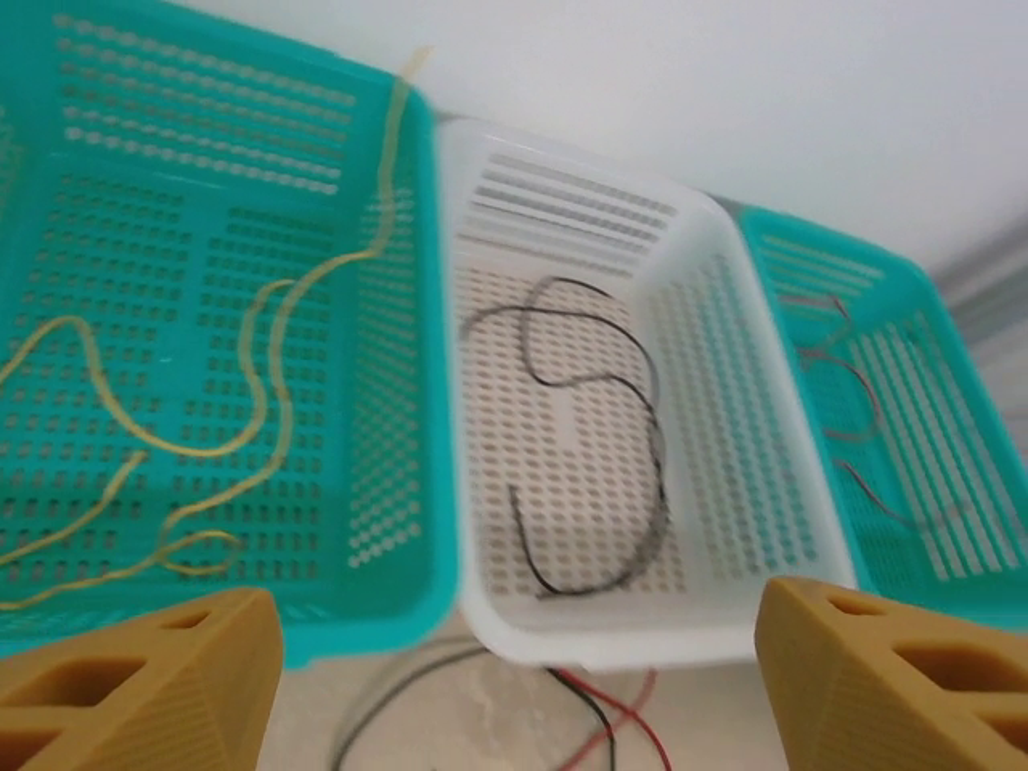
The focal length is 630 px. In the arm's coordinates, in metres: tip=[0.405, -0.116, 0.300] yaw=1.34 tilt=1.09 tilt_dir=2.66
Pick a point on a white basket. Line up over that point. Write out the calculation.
White basket: pixel (627, 643)
Where the gripper would land: (260, 726)
Gap right in the image ≈ 0.147 m
Gap up in the image ≈ 0.036 m
Image right, in the arm's axes = (cos(yaw), sin(yaw)) = (cos(1.34), sin(1.34)) = (0.229, 0.973)
Image up, in the arm's axes = (-sin(yaw), cos(yaw)) = (-0.973, 0.229)
Move = gap right × image right + gap up × image up = 0.147 × (0.229, 0.973) + 0.036 × (-0.973, 0.229) = (-0.001, 0.151) m
Goal = tip + move = (0.405, -0.116) + (-0.001, 0.151) = (0.404, 0.035) m
Distance to move = √((-0.001)² + 0.151²) = 0.151 m
Already lined up (within 0.02 m)? 0.151 ≥ 0.02, so no
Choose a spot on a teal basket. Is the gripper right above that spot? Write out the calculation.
Teal basket: pixel (209, 145)
Where the gripper would land: (260, 726)
Gap right in the image ≈ -0.112 m
Gap up in the image ≈ 0.335 m
Image right, in the arm's axes = (cos(yaw), sin(yaw)) = (cos(1.34), sin(1.34)) = (0.229, 0.973)
Image up, in the arm's axes = (-sin(yaw), cos(yaw)) = (-0.973, 0.229)
Move = gap right × image right + gap up × image up = -0.112 × (0.229, 0.973) + 0.335 × (-0.973, 0.229) = (-0.352, -0.032) m
Goal = tip + move = (0.405, -0.116) + (-0.352, -0.032) = (0.053, -0.148) m
Distance to move = √((-0.352)² + (-0.032)²) = 0.353 m
Lined up (within 0.02 m)? 0.353 ≥ 0.02, so no
